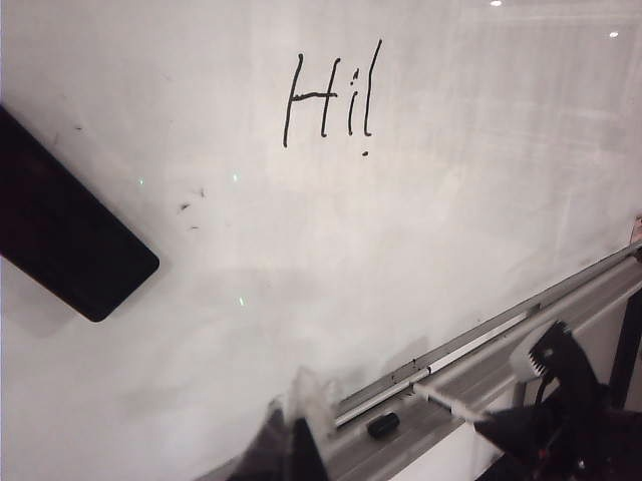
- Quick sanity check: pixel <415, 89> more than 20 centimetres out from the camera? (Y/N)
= Y
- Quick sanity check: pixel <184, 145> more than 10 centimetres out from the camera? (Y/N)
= Y
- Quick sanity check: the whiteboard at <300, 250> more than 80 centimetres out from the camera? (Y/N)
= N
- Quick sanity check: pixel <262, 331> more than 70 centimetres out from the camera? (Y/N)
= N
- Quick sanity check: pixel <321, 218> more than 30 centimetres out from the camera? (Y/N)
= Y
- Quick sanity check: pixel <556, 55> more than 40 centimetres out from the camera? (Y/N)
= Y
